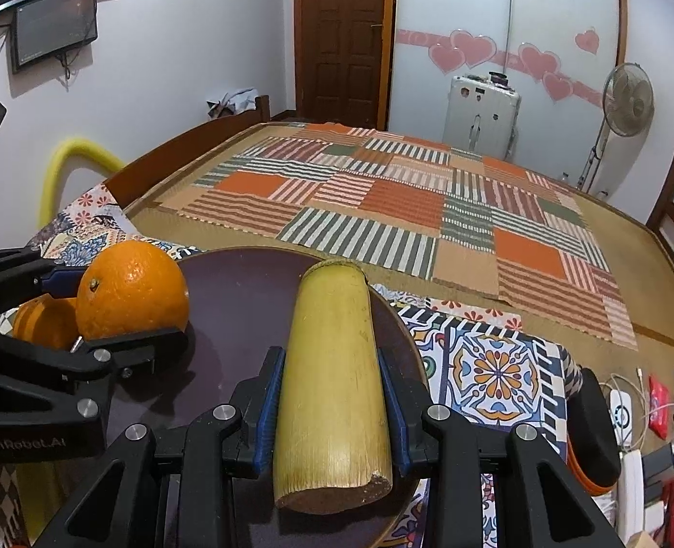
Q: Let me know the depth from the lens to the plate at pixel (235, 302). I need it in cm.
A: 16.9 cm
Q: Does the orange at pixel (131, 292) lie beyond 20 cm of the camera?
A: No
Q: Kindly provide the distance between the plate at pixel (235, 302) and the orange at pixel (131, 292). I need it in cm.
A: 6.8 cm
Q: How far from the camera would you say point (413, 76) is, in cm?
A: 152.1 cm
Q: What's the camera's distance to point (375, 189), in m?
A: 0.700 m
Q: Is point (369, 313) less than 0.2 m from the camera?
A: Yes
